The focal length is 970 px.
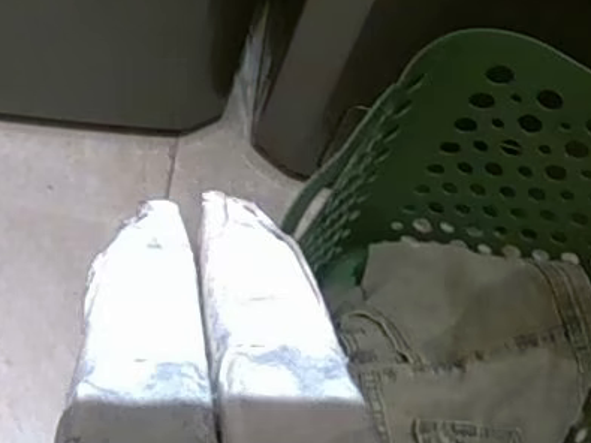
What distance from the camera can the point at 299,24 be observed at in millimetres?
832

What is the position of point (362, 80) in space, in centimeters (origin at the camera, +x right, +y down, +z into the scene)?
(5.2, -12.0, 86.4)

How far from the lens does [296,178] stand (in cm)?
101.2

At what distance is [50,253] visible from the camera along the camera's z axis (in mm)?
911

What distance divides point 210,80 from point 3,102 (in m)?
0.202

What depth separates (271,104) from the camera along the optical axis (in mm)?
931

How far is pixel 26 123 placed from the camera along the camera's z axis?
967 mm

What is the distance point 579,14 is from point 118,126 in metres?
0.435

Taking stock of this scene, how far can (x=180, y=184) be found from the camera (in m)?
0.978

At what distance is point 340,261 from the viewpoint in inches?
35.69

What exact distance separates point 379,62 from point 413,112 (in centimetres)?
8.2

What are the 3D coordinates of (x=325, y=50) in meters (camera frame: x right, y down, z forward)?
(0.020, -0.143, 0.842)

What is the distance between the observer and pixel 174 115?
953mm

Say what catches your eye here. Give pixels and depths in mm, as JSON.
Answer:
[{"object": "grey-green garment", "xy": [484, 356], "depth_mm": 796}]

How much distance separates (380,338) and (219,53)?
290 mm
